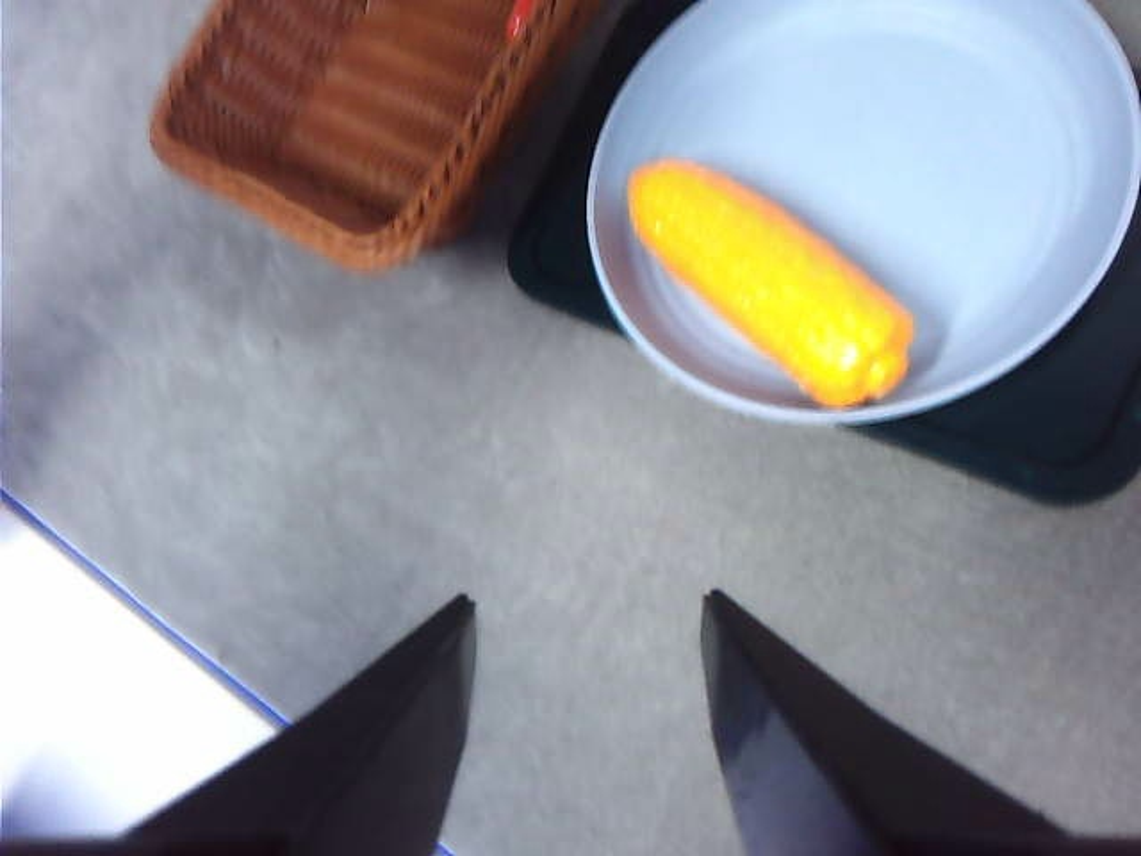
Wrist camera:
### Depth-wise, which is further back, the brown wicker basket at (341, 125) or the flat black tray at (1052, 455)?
the brown wicker basket

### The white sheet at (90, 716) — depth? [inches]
16.0 in

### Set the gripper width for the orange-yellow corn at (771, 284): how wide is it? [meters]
0.044 m

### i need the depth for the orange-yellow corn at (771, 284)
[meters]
0.287 m

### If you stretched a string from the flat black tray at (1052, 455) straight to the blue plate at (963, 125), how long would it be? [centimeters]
13.3 cm

